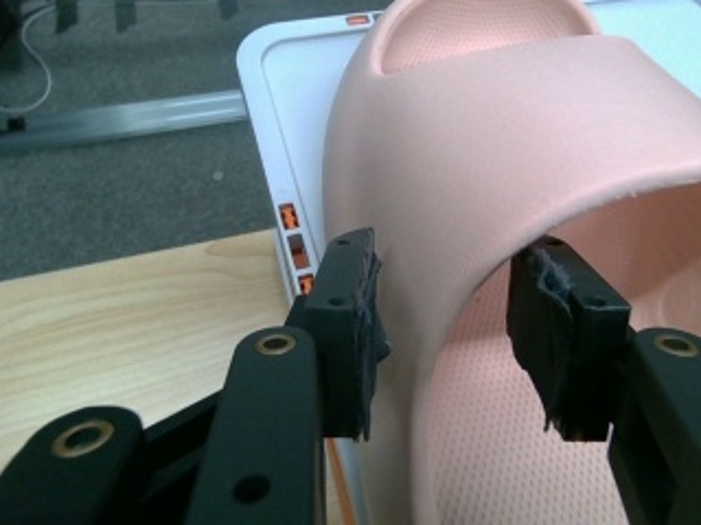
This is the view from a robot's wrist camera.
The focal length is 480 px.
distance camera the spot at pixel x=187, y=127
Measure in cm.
About 115 cm.
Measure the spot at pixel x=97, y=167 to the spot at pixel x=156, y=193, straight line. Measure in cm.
About 15 cm.
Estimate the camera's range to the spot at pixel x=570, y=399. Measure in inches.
About 3 in.
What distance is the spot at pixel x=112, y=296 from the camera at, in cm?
About 33 cm.
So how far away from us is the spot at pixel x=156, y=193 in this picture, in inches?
About 43 in.
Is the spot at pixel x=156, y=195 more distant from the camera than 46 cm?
Yes.
